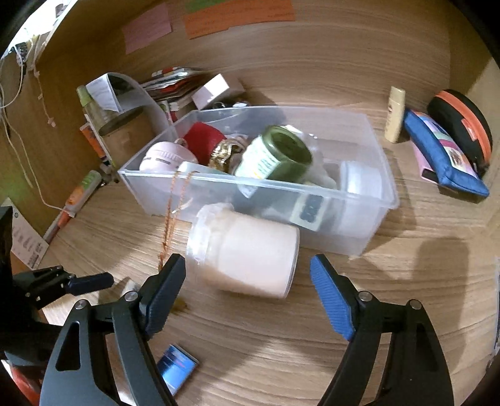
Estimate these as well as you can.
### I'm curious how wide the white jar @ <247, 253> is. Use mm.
72 mm

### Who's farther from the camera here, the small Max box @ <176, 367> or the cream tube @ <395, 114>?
the cream tube

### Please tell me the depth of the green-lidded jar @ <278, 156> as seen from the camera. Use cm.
11.6 cm

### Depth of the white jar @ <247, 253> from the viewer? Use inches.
4.6 in

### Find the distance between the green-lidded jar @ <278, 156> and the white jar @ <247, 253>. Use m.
0.063 m

